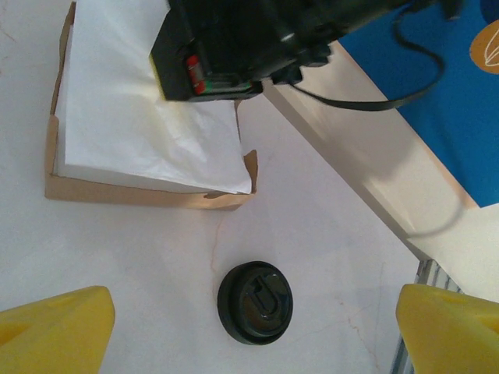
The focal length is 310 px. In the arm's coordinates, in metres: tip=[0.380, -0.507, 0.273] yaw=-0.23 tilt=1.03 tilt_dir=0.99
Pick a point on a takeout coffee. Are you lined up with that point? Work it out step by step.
Takeout coffee: at (255, 302)
Where the gripper would land, going straight down: (125, 332)
Offset right in the picture ≈ 0.121 m
Offset up in the picture ≈ 0.030 m
Picture right, in the arm's axes = (cos(yaw), sin(yaw)) = (cos(-0.23), sin(-0.23)) = (0.974, -0.228)
Picture up, in the arm's axes = (-sin(yaw), cos(yaw)) = (0.228, 0.974)
Move = offset right × picture right + offset up × picture up = 0.121 × (0.974, -0.228) + 0.030 × (0.228, 0.974) = (0.125, 0.002) m
New position = tip + move = (0.380, -0.507) + (0.125, 0.002) = (0.505, -0.505) m
Length of the move = √(0.125² + 0.002²) = 0.125 m
Lined up (within 0.02 m)? 0.125 ≥ 0.02, so no
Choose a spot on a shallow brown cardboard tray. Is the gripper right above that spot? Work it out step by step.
Shallow brown cardboard tray: at (118, 191)
Where the gripper would land, going straight down: (125, 332)
Offset right in the picture ≈ -0.035 m
Offset up in the picture ≈ 0.118 m
Picture right, in the arm's axes = (cos(yaw), sin(yaw)) = (cos(-0.23), sin(-0.23)) = (0.974, -0.228)
Picture up, in the arm's axes = (-sin(yaw), cos(yaw)) = (0.228, 0.974)
Move = offset right × picture right + offset up × picture up = -0.035 × (0.974, -0.228) + 0.118 × (0.228, 0.974) = (-0.007, 0.123) m
New position = tip + move = (0.380, -0.507) + (-0.007, 0.123) = (0.373, -0.384) m
Length of the move = √((-0.007)² + 0.123²) = 0.123 m
Lined up (within 0.02 m)? 0.123 ≥ 0.02, so no
